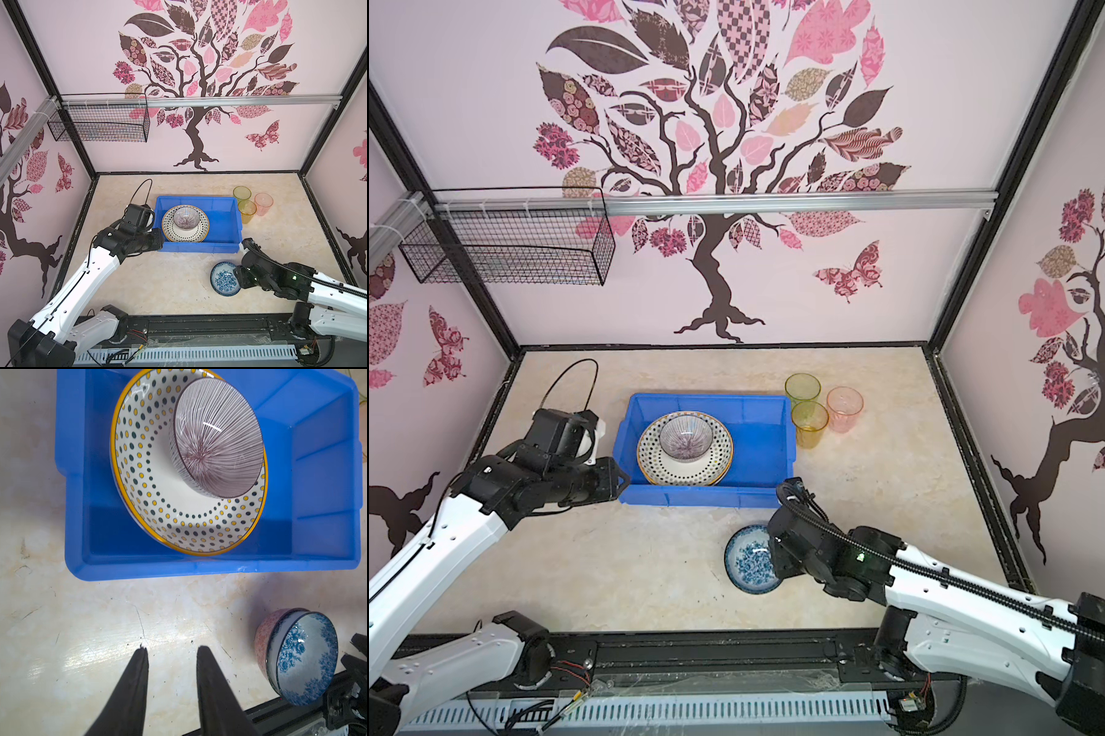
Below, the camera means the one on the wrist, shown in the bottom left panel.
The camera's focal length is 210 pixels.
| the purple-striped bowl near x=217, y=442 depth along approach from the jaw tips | 21.6 centimeters |
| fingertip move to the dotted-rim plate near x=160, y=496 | left 0.8 centimeters, up 2.8 centimeters, forward 17.6 centimeters |
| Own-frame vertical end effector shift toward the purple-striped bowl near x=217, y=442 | up |
